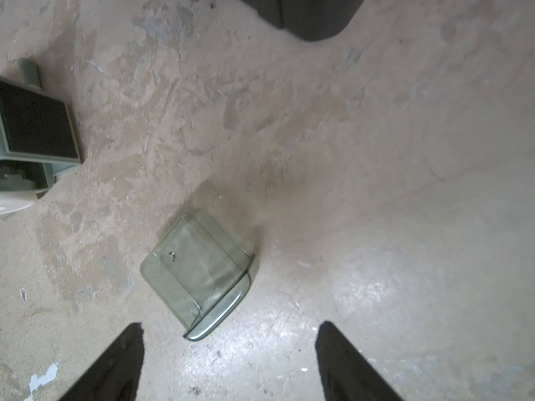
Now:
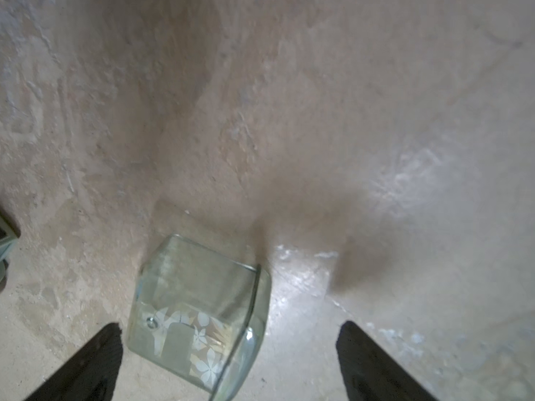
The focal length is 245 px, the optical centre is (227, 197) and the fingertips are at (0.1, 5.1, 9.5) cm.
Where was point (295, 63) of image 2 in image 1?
[325, 137]
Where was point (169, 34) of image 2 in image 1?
[259, 88]
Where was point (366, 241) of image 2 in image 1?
[332, 264]
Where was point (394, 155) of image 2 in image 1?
[364, 213]
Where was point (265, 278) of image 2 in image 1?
[254, 266]
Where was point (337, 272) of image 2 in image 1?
[306, 280]
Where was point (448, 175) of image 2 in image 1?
[391, 239]
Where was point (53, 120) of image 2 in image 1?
[157, 100]
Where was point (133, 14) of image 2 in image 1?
[243, 68]
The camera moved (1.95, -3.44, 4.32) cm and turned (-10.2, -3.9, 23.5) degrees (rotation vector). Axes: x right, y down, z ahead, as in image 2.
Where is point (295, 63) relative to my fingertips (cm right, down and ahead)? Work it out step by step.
In image 1: (325, 137)
Lens distortion: small, but non-square pixels can throw off triangulation
Depth by eye ≈ 8.7 cm
Right of the camera ≈ 2.4 cm
Down from the camera ≈ -4.4 cm
From the fingertips = (right, down, depth) - fingertips = (2.4, -4.4, 8.7) - (0.1, 5.1, 9.5) = (2.3, -9.5, -0.8) cm
Between the fingers? no
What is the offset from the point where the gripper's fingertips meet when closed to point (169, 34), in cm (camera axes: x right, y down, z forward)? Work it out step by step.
In image 1: (259, 88)
Lens distortion: small, but non-square pixels can throw off triangulation
Depth by eye ≈ 9.3 cm
Right of the camera ≈ -2.2 cm
Down from the camera ≈ -5.8 cm
From the fingertips = (right, down, depth) - fingertips = (-2.2, -5.8, 9.3) - (0.1, 5.1, 9.5) = (-2.3, -10.9, -0.2) cm
Between the fingers? no
